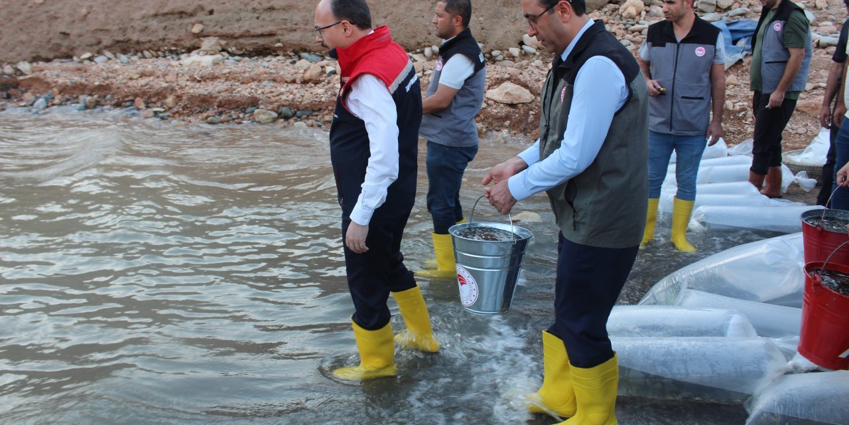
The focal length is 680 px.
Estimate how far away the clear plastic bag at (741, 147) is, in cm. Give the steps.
Edges: (727, 150), (752, 150)
True size: about 28.7 cm
Size in pixels = 752 - 727 = 25 px
Depth = focal length * true size / size in pixels = 680 * 28.7 / 25 = 780.6 cm
